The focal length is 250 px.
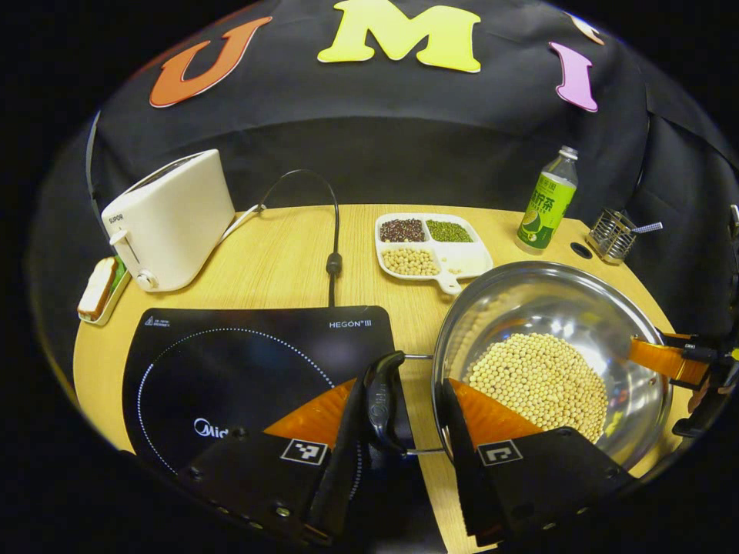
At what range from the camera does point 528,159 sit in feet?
1.488

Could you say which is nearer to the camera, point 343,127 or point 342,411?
point 342,411

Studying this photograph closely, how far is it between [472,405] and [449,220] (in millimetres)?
333

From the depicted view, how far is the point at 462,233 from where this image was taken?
346mm

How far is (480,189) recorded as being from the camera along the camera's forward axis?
52.1 centimetres

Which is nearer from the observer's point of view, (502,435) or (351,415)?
(502,435)

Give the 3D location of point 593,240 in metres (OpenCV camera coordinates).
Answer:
(0.435, -0.087, 0.330)

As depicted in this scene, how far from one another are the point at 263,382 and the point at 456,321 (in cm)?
14.6

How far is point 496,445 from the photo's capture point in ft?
0.195

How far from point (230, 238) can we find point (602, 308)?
0.520m

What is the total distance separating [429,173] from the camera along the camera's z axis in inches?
19.27

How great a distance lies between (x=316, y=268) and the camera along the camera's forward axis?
30.3 cm

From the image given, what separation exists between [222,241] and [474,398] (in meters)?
0.408

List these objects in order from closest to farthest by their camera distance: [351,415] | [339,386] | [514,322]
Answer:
[351,415] → [339,386] → [514,322]

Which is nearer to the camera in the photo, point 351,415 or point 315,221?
point 351,415

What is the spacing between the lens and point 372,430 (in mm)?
102

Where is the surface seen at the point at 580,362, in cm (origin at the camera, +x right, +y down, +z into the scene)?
(21.1, 10.2, 16.9)

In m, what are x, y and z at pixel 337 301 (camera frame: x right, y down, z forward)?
(-0.035, 0.029, 0.262)

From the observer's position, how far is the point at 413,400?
0.169 m

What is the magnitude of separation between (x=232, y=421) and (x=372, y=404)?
0.101m

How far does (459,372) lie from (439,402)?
2.45 inches

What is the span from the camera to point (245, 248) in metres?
0.336

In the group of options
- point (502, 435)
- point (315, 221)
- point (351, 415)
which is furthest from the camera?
point (315, 221)
